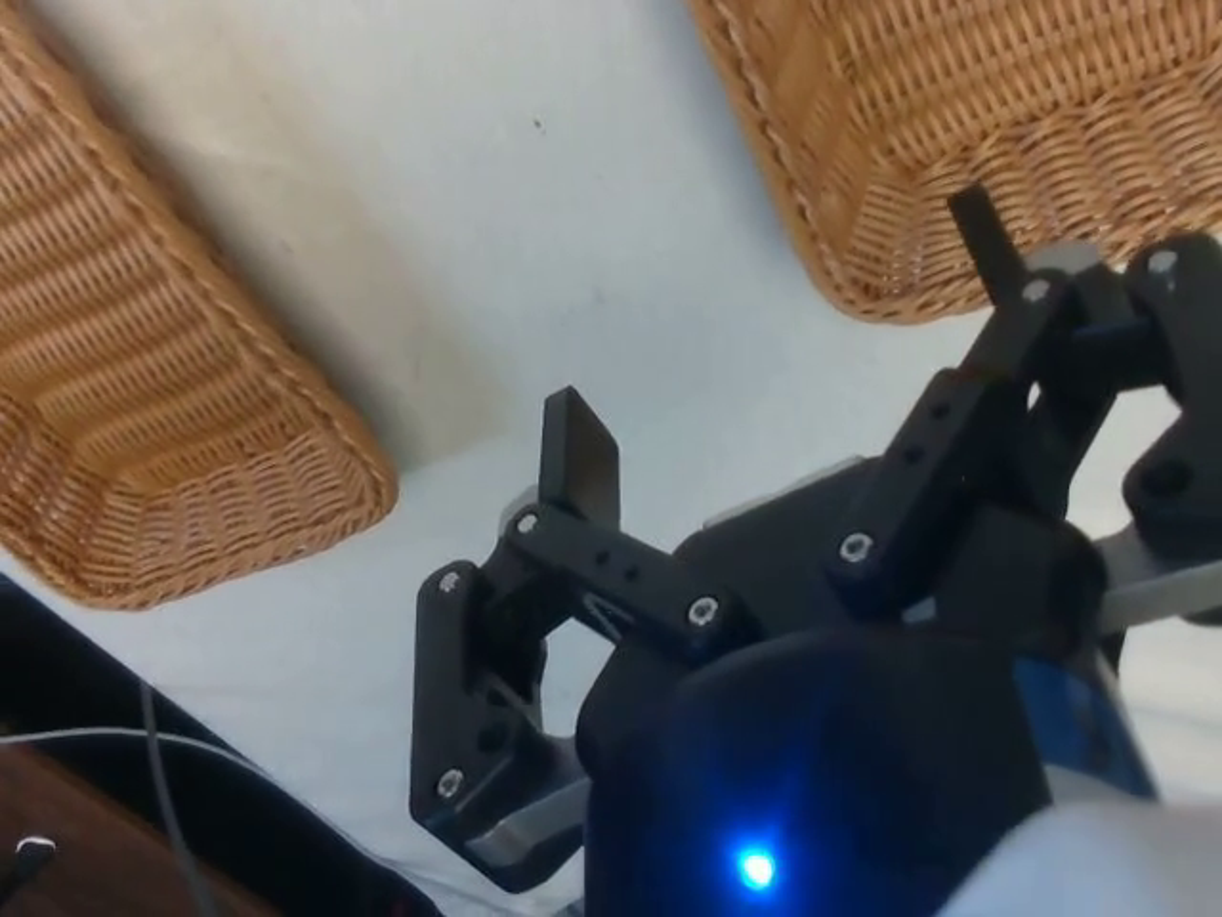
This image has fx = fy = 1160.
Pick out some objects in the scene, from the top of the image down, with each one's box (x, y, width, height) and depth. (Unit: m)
- brown wicker basket: [689, 0, 533, 323]; 0.433 m
- brown wicker basket: [0, 0, 397, 608]; 0.565 m

